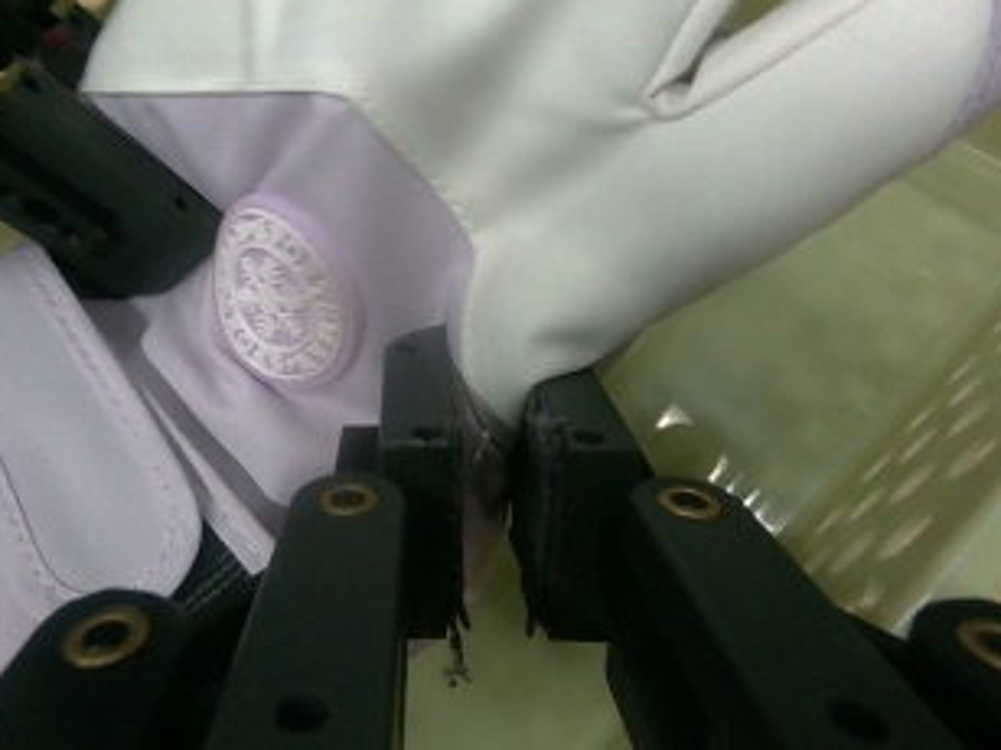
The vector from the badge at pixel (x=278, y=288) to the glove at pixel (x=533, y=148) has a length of four centimetres.
